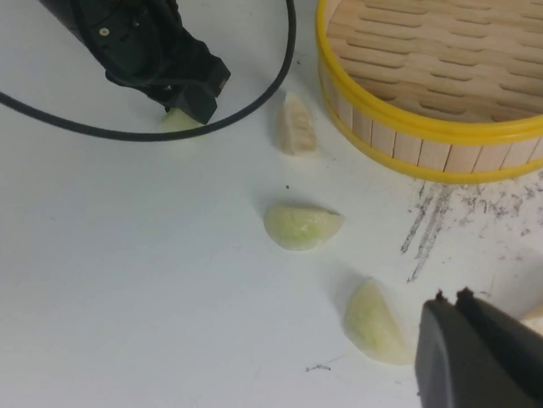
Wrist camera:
Prompt: Along the viewing direction, how far away is pixel x=299, y=138?
Response: Approx. 16in

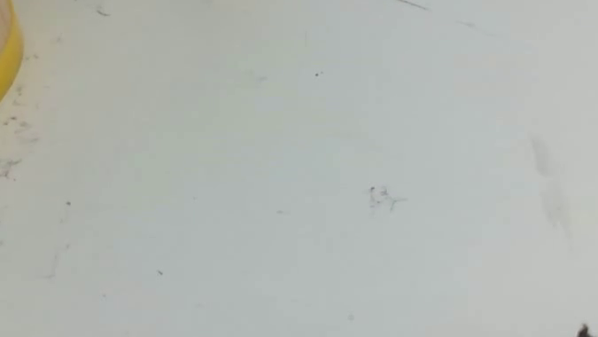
Prompt: Along the viewing direction, how far away is pixel x=95, y=15?
Response: Approx. 18in

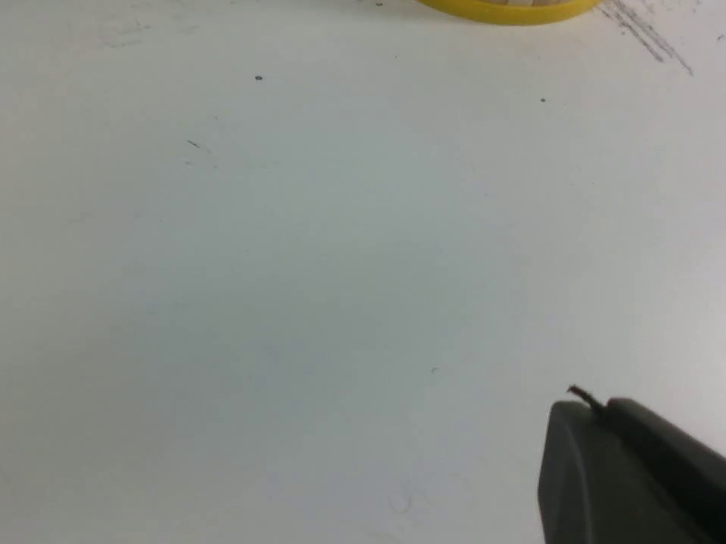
Prompt: Along the viewing direction, how far away is pixel x=402, y=86?
Response: Approx. 17in

